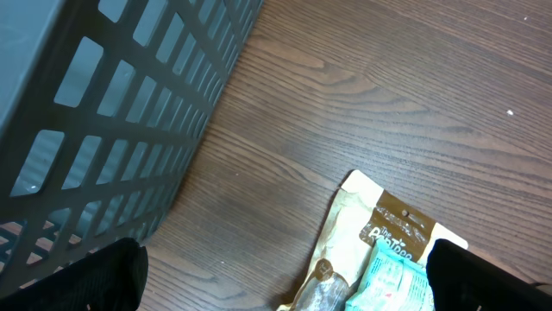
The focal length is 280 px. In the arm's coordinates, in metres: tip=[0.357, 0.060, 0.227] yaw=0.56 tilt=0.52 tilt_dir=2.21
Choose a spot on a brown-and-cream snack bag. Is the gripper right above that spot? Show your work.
Brown-and-cream snack bag: pixel (371, 216)
Where the gripper would land: (285, 197)
Error right in the picture ≈ 0.096 m
Error up in the picture ≈ -0.019 m
Picture right, in the arm's axes = (cos(yaw), sin(yaw)) = (cos(0.56), sin(0.56)) = (0.847, 0.531)
Picture up, in the arm's axes = (-sin(yaw), cos(yaw)) = (-0.531, 0.847)
Move = error right · picture right + error up · picture up = 0.096 · (0.847, 0.531) + (-0.019) · (-0.531, 0.847) = (0.091, 0.035) m
Target = tip + move = (0.357, 0.060) + (0.091, 0.035) = (0.448, 0.095) m
Distance to move = √(0.091² + 0.035²) = 0.097 m
Lined up (within 0.02 m)? 0.097 ≥ 0.02, so no
